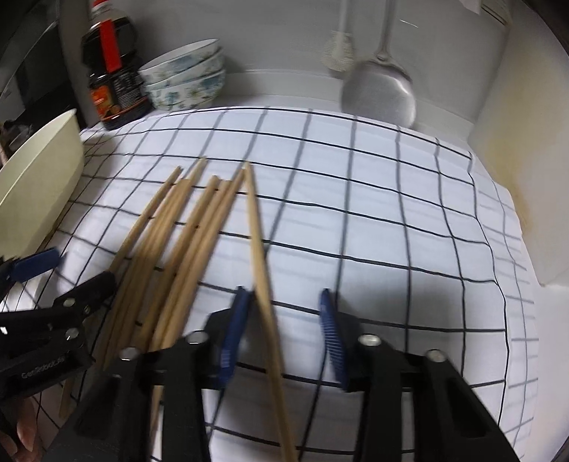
From the lens, the spot at (256, 188) is about 17.9 centimetres away.
The z-distance from the camera to the spot at (254, 436) is 7.9 centimetres.
The distance between the lens and the spot at (242, 408) is 8.8 centimetres.
From where the picture was taken, the spot at (333, 168) is about 19.4 centimetres away.
Between the spot at (319, 273) and the spot at (177, 130), the one lying at greater depth is the spot at (177, 130).
